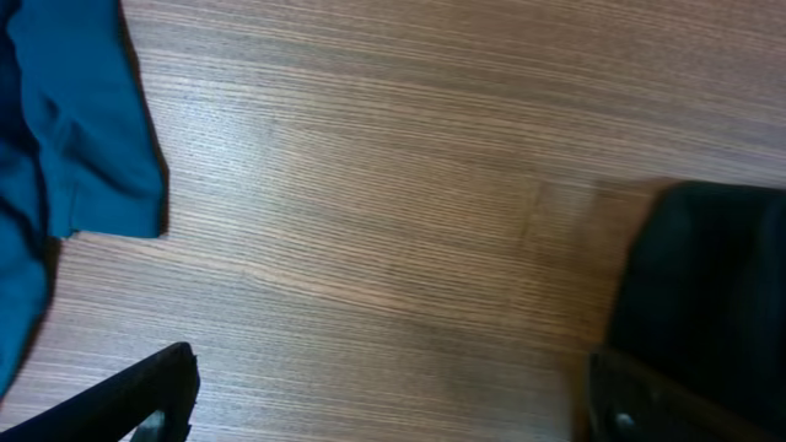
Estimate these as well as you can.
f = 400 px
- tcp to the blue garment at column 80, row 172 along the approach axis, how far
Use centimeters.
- Something like 14.1 cm.
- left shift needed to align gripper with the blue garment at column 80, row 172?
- yes
